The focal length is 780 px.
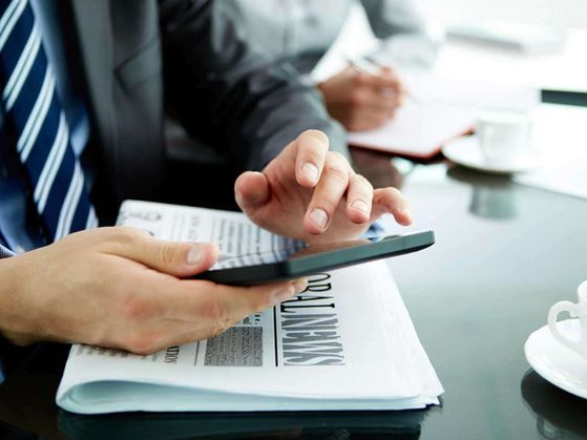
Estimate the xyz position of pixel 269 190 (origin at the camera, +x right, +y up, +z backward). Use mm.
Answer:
(-26, 31, -841)

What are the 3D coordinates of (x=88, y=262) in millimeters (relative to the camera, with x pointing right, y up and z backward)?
(-157, -32, -608)

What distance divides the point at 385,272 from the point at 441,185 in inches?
13.7

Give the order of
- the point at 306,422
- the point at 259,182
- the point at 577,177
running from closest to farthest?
the point at 306,422
the point at 259,182
the point at 577,177

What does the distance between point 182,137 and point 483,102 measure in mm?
545

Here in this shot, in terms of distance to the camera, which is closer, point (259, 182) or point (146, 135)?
point (259, 182)

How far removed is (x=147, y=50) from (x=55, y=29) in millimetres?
148

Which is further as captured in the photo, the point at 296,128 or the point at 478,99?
the point at 478,99

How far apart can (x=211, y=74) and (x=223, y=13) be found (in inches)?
4.0

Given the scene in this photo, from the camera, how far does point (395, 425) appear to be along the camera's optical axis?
1.74 feet

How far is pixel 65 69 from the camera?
1115 millimetres

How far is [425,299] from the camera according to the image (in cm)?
73

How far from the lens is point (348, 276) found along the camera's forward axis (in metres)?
0.72

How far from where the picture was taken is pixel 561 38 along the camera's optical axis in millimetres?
1661

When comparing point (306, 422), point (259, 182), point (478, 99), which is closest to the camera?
point (306, 422)

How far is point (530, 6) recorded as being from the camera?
88.4 inches

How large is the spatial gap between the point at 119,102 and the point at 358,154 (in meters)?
0.36

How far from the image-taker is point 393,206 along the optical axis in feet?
2.46

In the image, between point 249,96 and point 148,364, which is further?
point 249,96

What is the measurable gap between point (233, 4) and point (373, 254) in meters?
0.89

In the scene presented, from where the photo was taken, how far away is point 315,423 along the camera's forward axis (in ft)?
1.74

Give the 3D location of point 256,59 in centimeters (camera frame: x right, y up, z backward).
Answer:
(-6, 26, -126)

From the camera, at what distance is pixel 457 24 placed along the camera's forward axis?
182 centimetres
